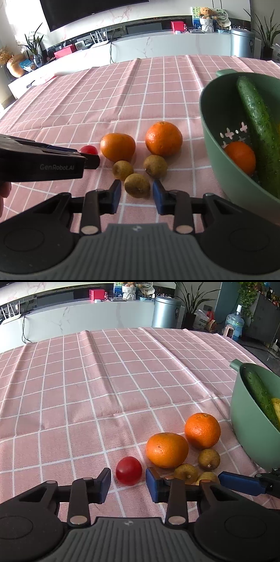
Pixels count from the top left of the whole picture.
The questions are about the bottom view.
- object width the red tomato at (128, 470) (cm): 2.6
- spatial distance the tabletop at (82, 382) to the red tomato at (128, 470) (cm): 17.4
- the red tomato at (128, 470) camera depth (cm): 15.5
